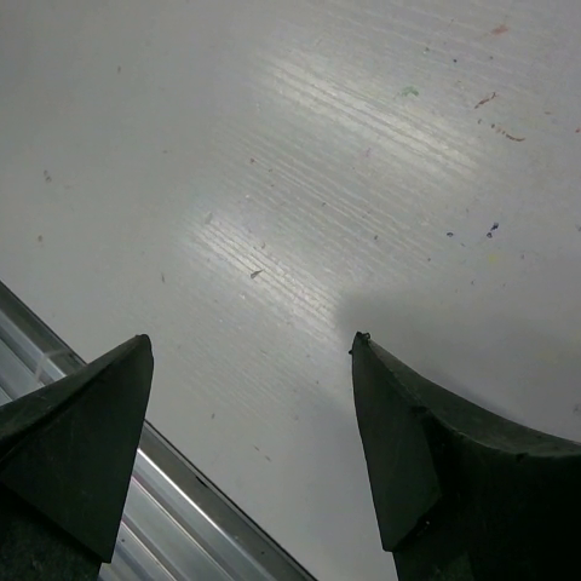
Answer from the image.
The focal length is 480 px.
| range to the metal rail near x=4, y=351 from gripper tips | 25.1 centimeters. |
